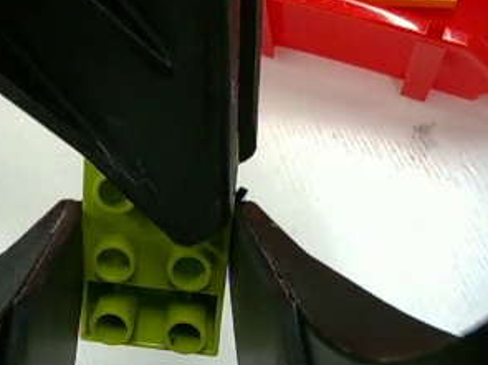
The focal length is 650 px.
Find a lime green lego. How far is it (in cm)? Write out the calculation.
Location: (154, 291)
Opposite edges: (84, 254), (226, 266)
Size in the image = sqrt((226 - 84)^2 + (266 - 254)^2) = 143 px
Actual size ≈ 3.0 cm
Distance from the camera = focal length * actual size / size in the image = 650 * 3.0 / 143 = 13.6 cm
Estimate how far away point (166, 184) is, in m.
0.124
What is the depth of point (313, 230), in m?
0.352
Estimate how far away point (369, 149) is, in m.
0.360
